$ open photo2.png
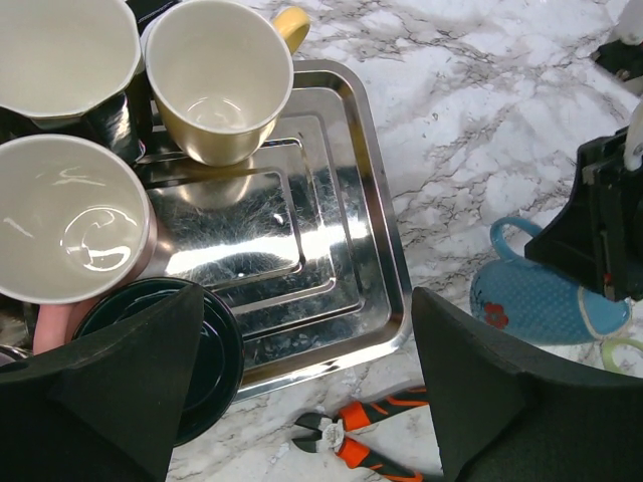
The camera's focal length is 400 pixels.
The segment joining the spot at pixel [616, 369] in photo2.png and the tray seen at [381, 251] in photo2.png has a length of 304 millimetres.
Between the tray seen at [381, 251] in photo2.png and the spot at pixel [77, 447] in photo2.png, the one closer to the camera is the spot at pixel [77, 447] in photo2.png.
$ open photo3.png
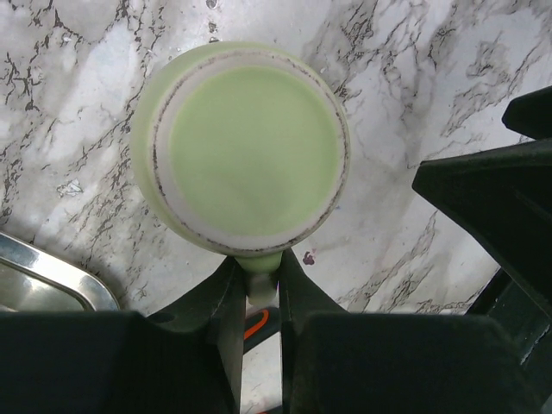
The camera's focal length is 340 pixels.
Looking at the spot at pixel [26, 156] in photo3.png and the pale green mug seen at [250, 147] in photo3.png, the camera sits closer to the pale green mug seen at [250, 147] in photo3.png.
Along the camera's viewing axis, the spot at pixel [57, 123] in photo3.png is 167 millimetres out.
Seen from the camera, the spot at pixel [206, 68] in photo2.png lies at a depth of 261 millimetres.
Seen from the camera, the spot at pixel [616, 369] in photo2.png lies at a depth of 421 millimetres.
